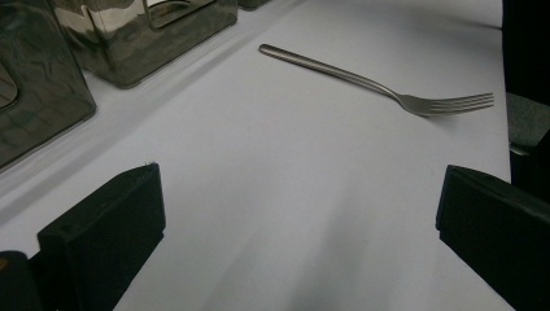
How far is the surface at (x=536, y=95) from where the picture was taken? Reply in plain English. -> The depth is 101.6 cm.
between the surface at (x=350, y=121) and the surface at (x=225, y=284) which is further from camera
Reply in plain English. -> The surface at (x=350, y=121) sits farther back.
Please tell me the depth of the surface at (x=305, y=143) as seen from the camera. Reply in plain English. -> 19.3 cm from the camera.
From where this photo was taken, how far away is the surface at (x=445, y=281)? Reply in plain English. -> Roughly 14.2 cm from the viewpoint.
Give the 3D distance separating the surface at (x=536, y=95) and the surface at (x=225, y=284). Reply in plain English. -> It's about 134.5 cm.
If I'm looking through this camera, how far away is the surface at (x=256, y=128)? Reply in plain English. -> Depth: 19.6 cm.
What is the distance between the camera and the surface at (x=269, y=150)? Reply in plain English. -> It's roughly 18.5 cm from the lens.
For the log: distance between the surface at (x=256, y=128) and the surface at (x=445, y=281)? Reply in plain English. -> Roughly 14.1 cm.
